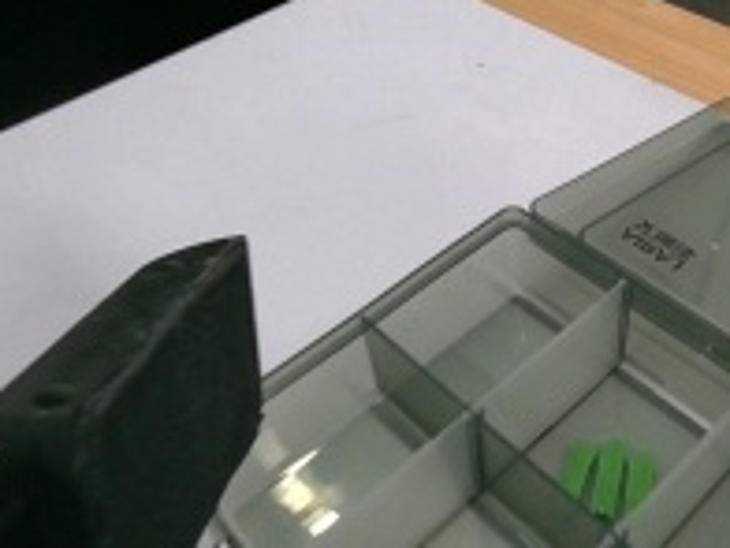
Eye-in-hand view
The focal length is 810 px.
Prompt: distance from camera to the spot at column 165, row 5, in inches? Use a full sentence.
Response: The spot at column 165, row 5 appears at a camera distance of 36.9 in.

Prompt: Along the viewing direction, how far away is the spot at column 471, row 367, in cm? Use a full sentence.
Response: The spot at column 471, row 367 has a depth from the camera of 27.2 cm.

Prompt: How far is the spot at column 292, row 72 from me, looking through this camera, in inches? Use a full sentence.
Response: In camera coordinates, the spot at column 292, row 72 has a depth of 16.5 in.

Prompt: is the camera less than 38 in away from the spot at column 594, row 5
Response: Yes.

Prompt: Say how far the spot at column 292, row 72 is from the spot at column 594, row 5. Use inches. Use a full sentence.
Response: The actual distance between the spot at column 292, row 72 and the spot at column 594, row 5 is close to 7.4 in.

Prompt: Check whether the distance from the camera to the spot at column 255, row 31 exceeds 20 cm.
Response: Yes.

